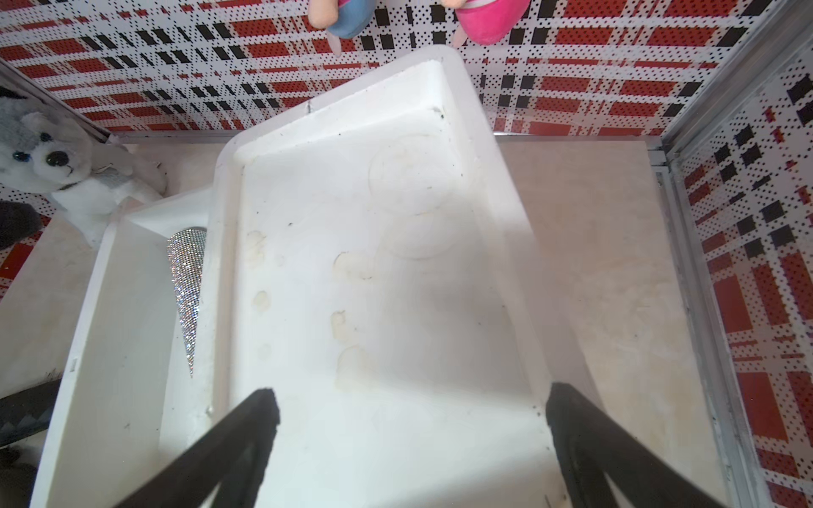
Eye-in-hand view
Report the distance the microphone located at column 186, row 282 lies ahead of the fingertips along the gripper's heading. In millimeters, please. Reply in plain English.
The approach-axis offset between the TCP and the microphone located at column 186, row 282 is 162mm.
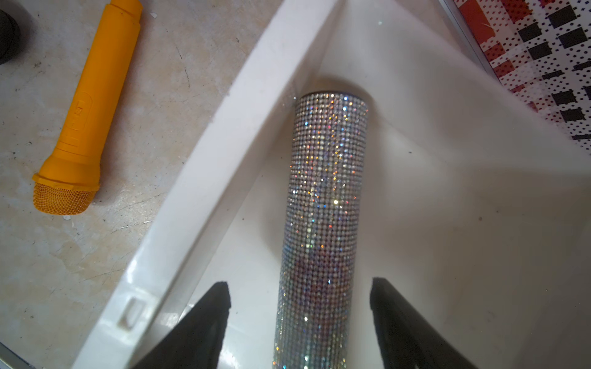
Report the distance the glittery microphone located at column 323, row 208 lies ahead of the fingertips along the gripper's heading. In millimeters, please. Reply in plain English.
The approach-axis offset between the TCP and the glittery microphone located at column 323, row 208 is 26mm.
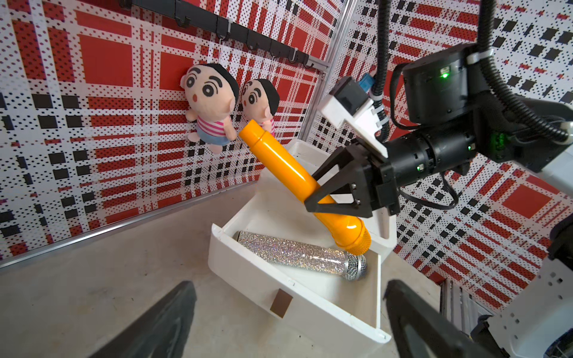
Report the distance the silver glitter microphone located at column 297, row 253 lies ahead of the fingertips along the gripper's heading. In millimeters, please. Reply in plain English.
The approach-axis offset between the TCP and the silver glitter microphone located at column 297, row 253 is 182mm.
